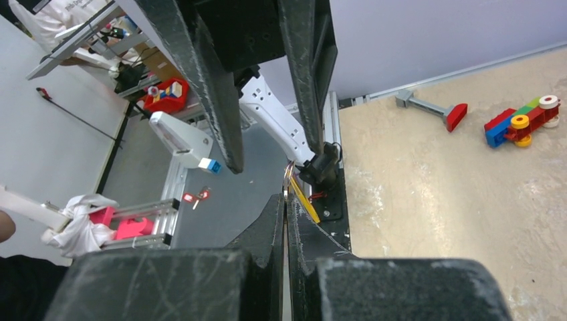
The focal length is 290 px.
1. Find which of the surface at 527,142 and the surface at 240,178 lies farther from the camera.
Farther: the surface at 240,178
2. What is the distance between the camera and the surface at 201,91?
Looks like 0.141 meters.
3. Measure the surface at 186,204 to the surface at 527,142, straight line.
They're about 0.851 meters apart.
